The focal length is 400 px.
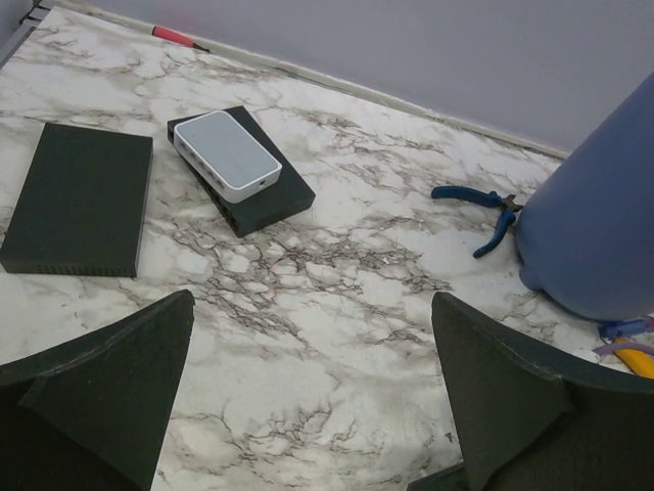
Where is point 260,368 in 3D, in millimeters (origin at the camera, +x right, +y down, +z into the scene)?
(-63, 105, 357)

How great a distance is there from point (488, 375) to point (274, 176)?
37.1cm

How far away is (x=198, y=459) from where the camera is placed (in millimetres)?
305

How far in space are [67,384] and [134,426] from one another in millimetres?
33

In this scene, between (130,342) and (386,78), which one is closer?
(130,342)

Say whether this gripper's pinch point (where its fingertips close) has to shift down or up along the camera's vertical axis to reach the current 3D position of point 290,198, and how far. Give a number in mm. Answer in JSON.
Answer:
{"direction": "up", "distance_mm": 76}

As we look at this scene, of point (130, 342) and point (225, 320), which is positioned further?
point (225, 320)

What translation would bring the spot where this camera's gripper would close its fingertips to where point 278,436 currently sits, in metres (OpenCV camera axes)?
(-0.037, 0.136, 0.183)

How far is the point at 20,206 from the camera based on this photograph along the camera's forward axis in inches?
13.39

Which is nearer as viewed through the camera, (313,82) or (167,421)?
(167,421)

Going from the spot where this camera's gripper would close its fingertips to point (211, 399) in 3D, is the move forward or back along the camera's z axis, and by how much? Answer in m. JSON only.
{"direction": "forward", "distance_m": 0.182}

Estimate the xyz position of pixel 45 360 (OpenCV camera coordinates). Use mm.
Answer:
(-60, 23, 84)

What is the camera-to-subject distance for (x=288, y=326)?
38.9 cm

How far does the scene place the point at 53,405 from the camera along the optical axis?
0.241 ft

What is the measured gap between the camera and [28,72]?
45.3 centimetres

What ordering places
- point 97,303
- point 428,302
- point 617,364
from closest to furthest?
point 97,303 → point 428,302 → point 617,364

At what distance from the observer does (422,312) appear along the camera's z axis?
1.477 ft

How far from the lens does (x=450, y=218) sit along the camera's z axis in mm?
551

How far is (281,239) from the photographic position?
44.1 cm

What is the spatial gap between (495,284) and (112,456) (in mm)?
493

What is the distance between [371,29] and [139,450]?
0.635m

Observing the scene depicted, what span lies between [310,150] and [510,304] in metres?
0.324

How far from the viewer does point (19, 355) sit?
304 millimetres

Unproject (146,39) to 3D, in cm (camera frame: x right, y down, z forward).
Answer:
(-25.5, -29.3, 55.0)

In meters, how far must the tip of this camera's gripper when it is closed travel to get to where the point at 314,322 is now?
0.256

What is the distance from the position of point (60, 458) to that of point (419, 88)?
0.708m

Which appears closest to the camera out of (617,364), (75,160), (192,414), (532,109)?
(192,414)
